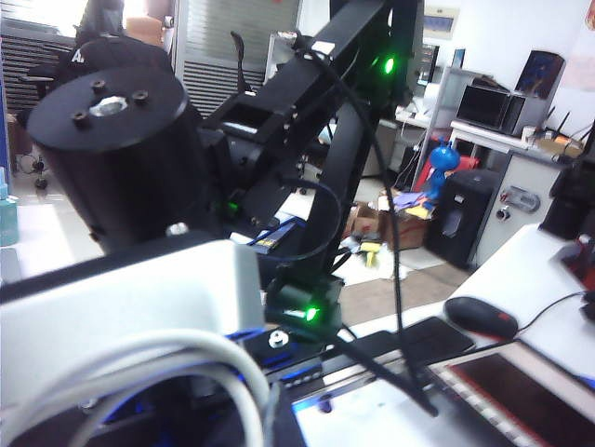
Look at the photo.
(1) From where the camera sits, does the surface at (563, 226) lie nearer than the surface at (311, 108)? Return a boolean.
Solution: false
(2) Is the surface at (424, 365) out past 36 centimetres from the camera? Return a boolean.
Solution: true
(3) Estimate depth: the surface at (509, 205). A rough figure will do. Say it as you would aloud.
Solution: two hundred twenty-nine centimetres
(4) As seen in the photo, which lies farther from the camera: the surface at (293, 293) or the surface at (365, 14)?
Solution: the surface at (293, 293)
